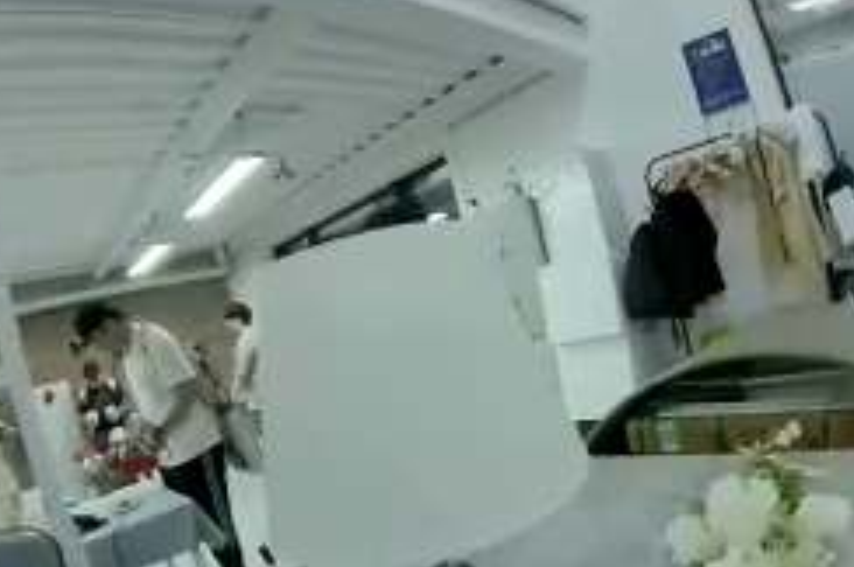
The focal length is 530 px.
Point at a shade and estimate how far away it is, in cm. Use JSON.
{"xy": [414, 390], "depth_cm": 26.8}
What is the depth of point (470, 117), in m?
3.825
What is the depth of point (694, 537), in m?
0.445
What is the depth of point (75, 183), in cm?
338.4
